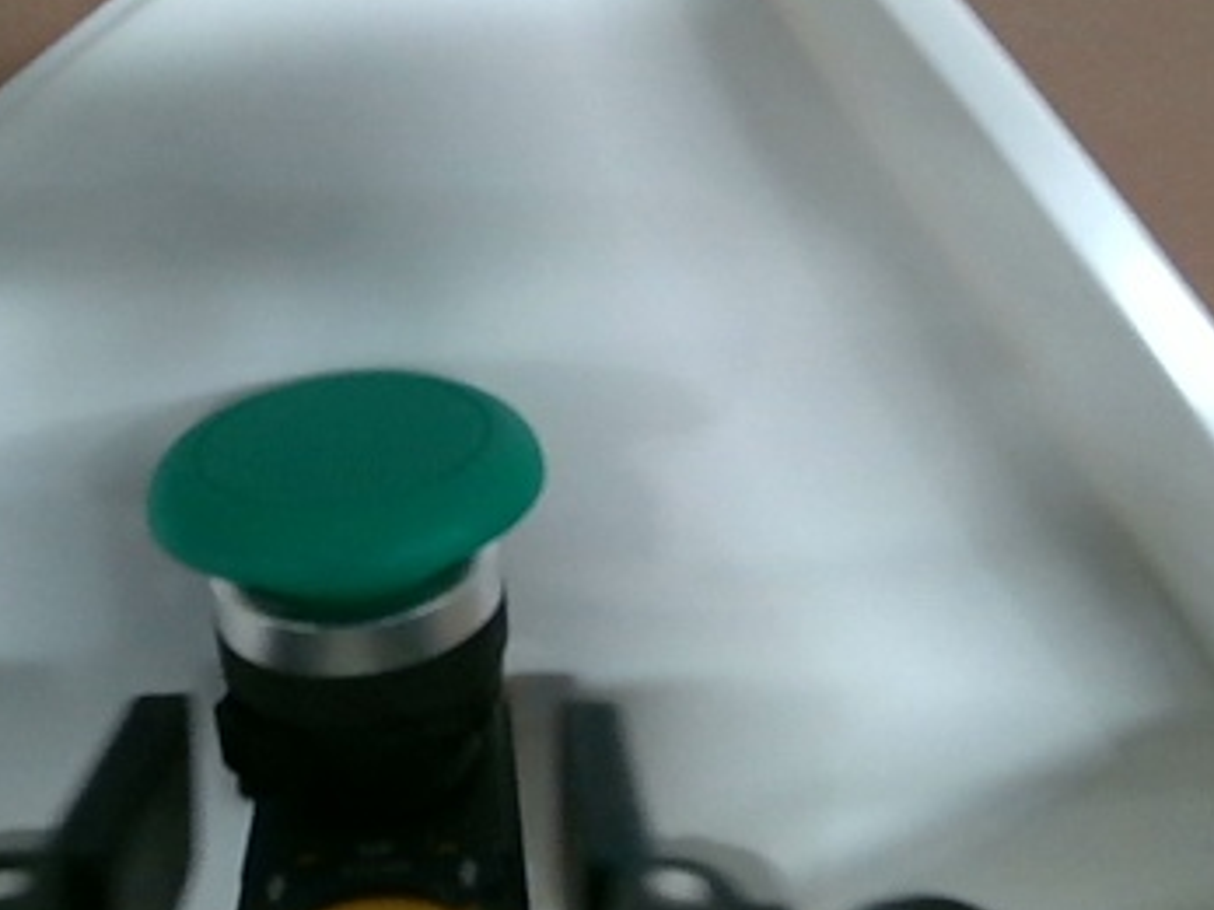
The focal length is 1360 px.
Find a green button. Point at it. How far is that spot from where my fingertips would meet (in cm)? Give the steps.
Where the fingertips would meet: at (385, 782), depth: about 16.4 cm
Green button: at (337, 495), depth: about 13.3 cm
Ahead = object depth - fingertip depth = 13.3 - 16.4 = -3.1 cm
Right of the fingertips: about -0.3 cm
Down from the fingertips: about -4.0 cm
Straight-line distance = sqrt(ahead^2 + right^2 + down^2) = sqrt((-3.1)^2 + (-0.3)^2 + (-4.0)^2) = 5.1 cm
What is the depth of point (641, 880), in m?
0.12
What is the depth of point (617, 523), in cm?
16.3
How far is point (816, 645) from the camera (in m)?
0.17
